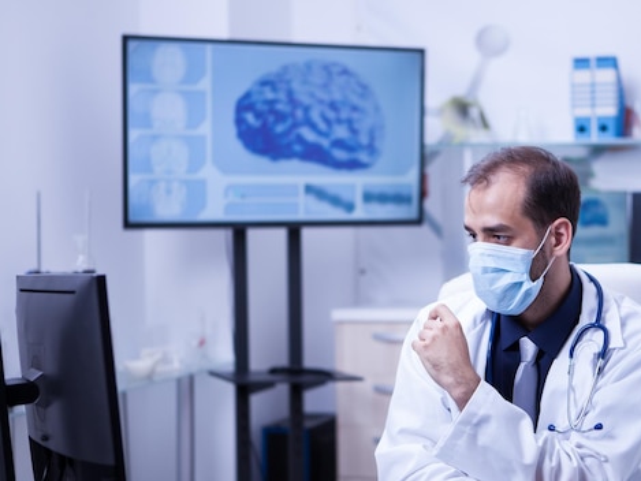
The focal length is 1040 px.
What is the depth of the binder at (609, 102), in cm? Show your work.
Endpoints: (609, 55), (609, 137)
Actual size ≈ 28.5 cm
Size in pixels = 137 − 55 = 82 px
Distance = focal length × actual size / size in pixels = 1040 × 28.5 / 82 = 361.5 cm
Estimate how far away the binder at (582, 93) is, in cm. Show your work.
Endpoints: (582, 57), (582, 139)
Actual size ≈ 28.7 cm
Size in pixels = 139 − 57 = 82 px
Distance = focal length × actual size / size in pixels = 1040 × 28.7 / 82 = 364.0 cm
